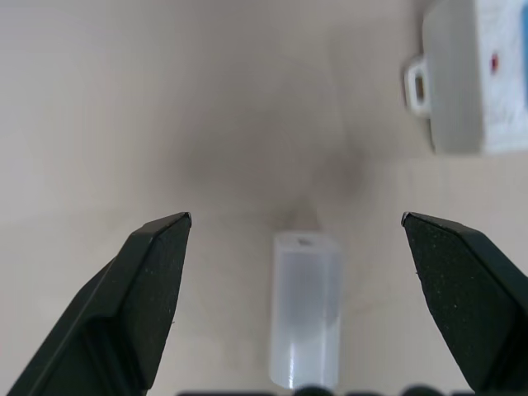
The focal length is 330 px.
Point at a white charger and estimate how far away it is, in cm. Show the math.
Pixel: (305, 308)
Edges: (272, 309), (341, 311)
Apparent span = sqrt((341 - 272)^2 + (311 - 309)^2) = 69 px
Real span: about 2.7 cm
Depth = focal length * real span / apparent span = 330 * 2.7 / 69 = 12.9 cm
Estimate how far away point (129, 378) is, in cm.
6.4
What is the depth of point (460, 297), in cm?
7.3
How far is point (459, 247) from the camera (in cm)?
7.5
